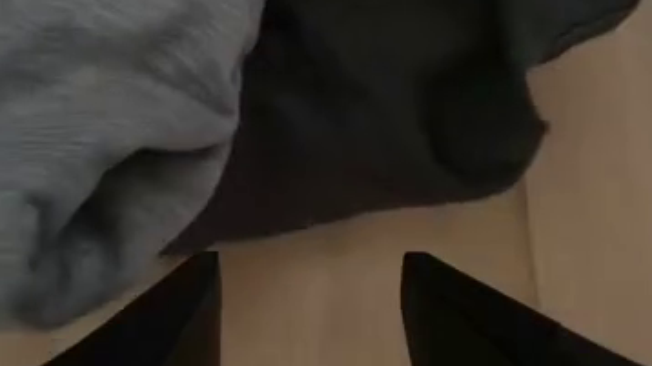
Input: So how far away from us is pixel [177, 299] in this picture? Don't use digits.
Output: three inches
Input: Estimate, in the real 3D scene, the distance from pixel [645, 142] to pixel [288, 346]. Don't use digits.
Output: six inches
Input: Let me check the distance from pixel [177, 299] to pixel [569, 113]. Don't use digits.
Output: eight inches
Input: How far is it from pixel [632, 275] over to pixel [507, 206]? Don't use digits.
Output: two inches
